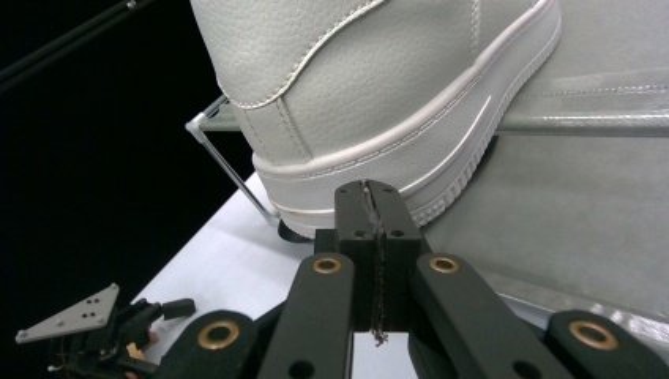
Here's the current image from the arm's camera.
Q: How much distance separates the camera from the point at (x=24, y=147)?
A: Approx. 36.7 inches.
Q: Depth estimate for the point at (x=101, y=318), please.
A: Approx. 14.1 inches.
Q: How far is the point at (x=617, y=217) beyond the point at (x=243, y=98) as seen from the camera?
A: Approx. 7.0 inches.
